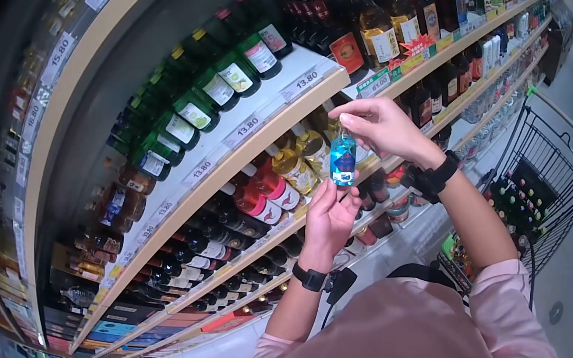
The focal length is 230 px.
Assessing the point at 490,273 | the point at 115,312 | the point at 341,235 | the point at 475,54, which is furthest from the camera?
the point at 115,312

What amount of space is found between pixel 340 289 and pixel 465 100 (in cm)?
88.3

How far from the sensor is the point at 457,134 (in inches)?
38.14

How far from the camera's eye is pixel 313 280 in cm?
35.3

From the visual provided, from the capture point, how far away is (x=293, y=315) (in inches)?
14.44

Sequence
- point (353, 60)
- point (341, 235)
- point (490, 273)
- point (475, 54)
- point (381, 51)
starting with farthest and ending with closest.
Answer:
1. point (475, 54)
2. point (353, 60)
3. point (381, 51)
4. point (341, 235)
5. point (490, 273)

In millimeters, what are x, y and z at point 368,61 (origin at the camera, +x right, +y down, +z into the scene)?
(218, -326, 536)

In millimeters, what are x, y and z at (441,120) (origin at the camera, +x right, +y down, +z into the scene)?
(590, -238, 708)

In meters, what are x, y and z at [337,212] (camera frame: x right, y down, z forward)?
(0.089, 0.059, 0.388)

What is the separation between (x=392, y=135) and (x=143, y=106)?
0.578 m

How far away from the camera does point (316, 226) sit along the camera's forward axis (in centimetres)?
34.8

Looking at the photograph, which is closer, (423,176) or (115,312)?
(423,176)

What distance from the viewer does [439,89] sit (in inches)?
25.07

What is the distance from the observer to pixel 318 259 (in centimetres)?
35.8

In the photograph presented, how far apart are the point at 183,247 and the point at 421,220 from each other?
1.379 metres

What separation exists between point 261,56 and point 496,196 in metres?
1.096

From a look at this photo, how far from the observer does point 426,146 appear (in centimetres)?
25.6

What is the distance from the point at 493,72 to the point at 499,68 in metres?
0.080

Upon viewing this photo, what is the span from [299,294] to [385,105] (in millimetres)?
339

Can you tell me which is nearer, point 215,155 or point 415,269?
point 215,155

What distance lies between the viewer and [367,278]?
56.35 inches

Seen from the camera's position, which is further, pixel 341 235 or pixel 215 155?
pixel 215 155

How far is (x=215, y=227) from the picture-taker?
0.674 meters
